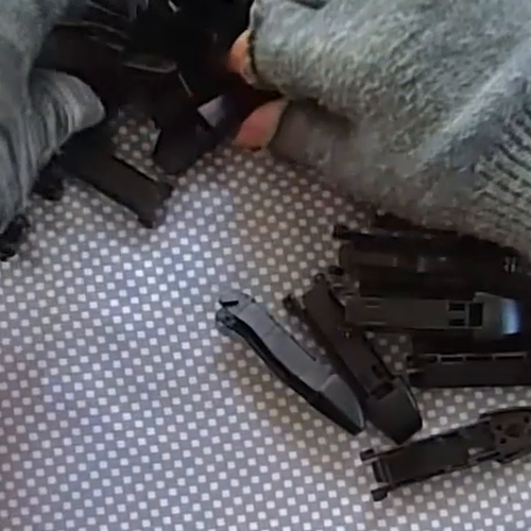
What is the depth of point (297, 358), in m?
0.248
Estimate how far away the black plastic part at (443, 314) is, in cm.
24.5
